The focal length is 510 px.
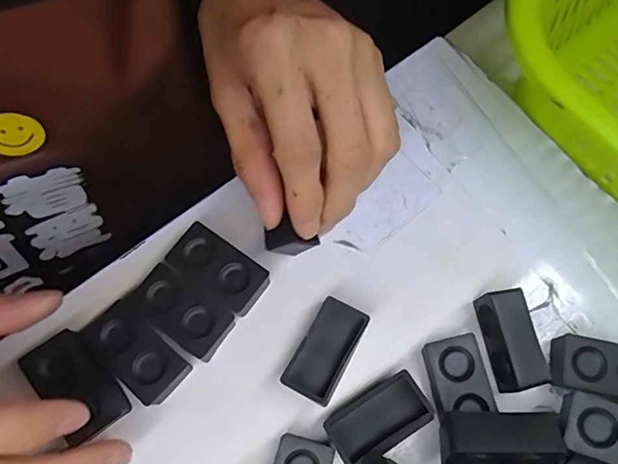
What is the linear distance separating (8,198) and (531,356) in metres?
0.253

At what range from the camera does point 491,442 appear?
17.8 cm

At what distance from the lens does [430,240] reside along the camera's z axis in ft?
0.801

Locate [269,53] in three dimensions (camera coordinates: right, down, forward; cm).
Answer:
(-1.4, -6.4, 18.3)

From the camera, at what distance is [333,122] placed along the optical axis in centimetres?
20.4

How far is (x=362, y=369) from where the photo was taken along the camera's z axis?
227 millimetres

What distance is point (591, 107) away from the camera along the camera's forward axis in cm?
20.1

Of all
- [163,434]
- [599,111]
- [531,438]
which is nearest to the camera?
[531,438]

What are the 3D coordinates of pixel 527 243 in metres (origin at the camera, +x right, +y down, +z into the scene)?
(0.108, 0.006, 0.243)

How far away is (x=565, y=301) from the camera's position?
0.234 meters

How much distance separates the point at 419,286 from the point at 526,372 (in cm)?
6.0

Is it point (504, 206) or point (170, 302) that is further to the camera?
point (504, 206)

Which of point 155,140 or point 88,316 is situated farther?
point 155,140

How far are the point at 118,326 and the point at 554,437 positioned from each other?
17.8cm

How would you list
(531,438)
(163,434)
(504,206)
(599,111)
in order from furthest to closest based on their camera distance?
(504,206) → (163,434) → (599,111) → (531,438)

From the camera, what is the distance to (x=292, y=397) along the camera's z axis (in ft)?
0.734

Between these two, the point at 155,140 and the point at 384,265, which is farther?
the point at 155,140

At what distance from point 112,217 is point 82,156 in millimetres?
63

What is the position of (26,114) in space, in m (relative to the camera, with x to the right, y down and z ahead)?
(-0.121, -0.051, 0.228)

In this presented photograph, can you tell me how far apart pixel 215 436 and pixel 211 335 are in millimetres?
44

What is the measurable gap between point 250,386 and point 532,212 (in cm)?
16.1

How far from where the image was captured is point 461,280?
239 millimetres

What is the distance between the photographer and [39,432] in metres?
0.173
